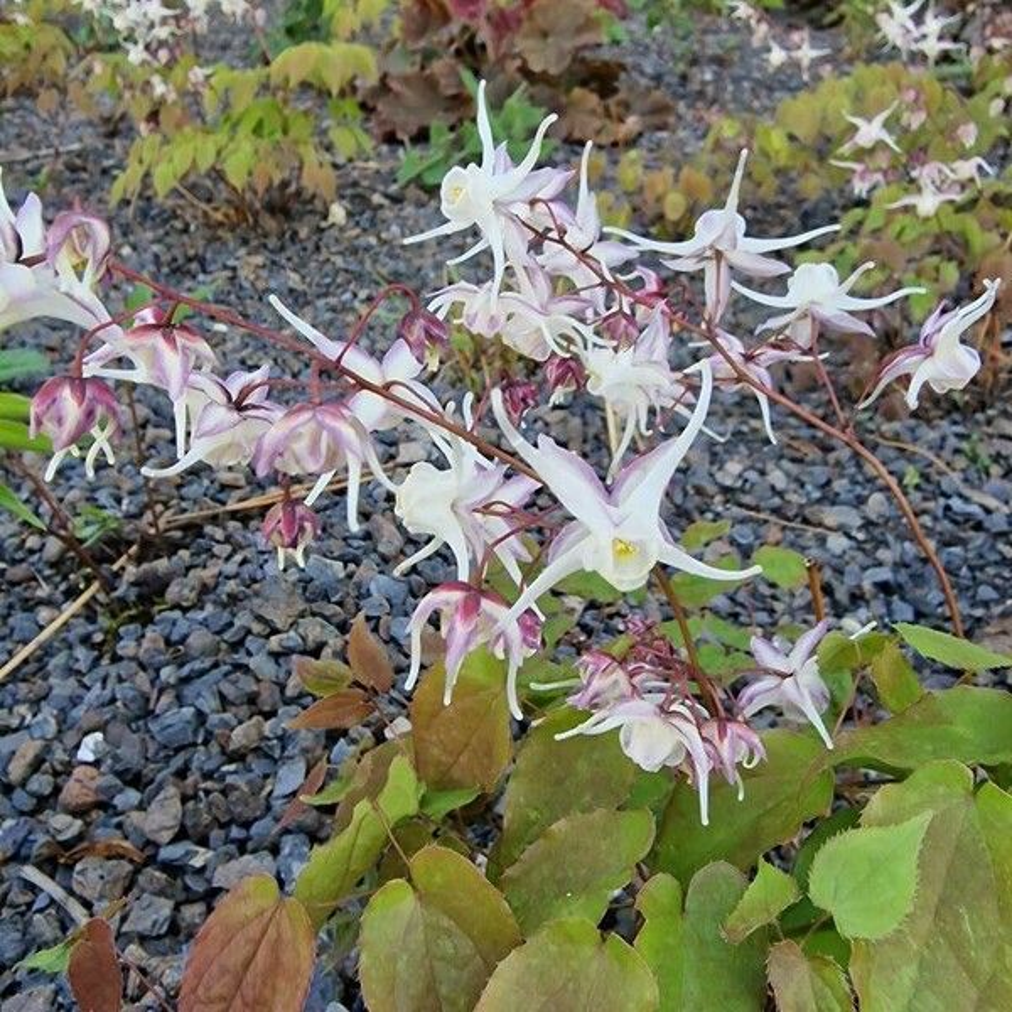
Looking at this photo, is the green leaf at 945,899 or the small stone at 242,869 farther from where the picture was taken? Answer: small stone
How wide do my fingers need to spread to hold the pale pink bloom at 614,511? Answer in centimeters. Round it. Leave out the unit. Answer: 4
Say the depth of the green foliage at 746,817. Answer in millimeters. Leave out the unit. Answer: 362
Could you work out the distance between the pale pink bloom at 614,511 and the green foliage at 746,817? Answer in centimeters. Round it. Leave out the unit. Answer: 8
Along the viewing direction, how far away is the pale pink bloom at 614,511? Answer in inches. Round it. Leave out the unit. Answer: 12
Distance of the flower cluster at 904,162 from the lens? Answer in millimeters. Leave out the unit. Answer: 724
